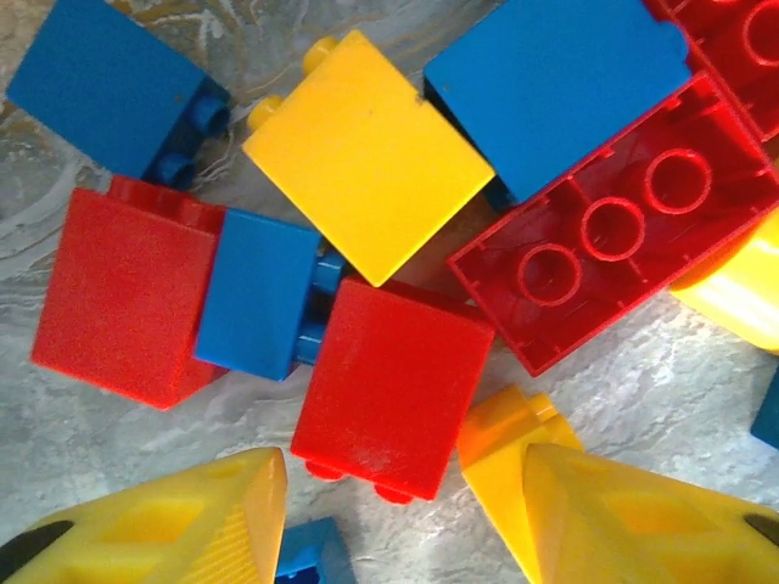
Do you agree or disagree: the gripper isn't to the left of the blue brick seen at (95, 78) in the wrist camera image.

Agree

Suppose the picture is rotated 180 degrees. Which side of the gripper would the blue brick seen at (95, 78) then be on, left or right?

Right

